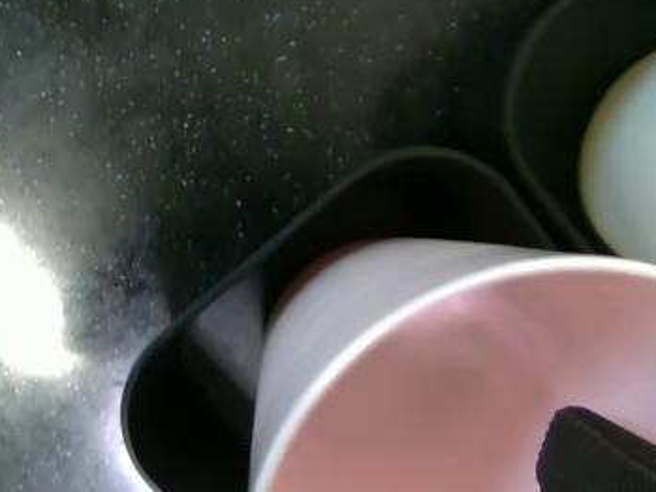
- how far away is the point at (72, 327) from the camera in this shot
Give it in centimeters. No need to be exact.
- It's about 15cm away.
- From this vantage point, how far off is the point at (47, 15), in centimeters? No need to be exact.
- It's 13cm away.
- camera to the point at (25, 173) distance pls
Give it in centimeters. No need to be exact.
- Its depth is about 14cm.
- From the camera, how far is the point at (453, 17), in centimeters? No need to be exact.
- Somewhere near 15cm.
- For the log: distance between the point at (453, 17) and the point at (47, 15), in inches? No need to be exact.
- Somewhere around 4in.
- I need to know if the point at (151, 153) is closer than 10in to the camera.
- yep
